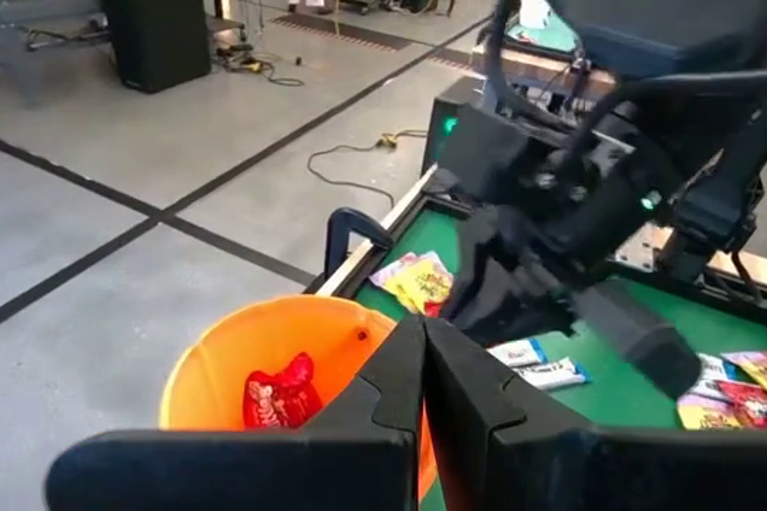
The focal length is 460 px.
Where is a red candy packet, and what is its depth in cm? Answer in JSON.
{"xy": [281, 403], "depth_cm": 37.1}
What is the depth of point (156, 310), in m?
1.620
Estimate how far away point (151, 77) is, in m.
3.032
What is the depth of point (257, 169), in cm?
246.1
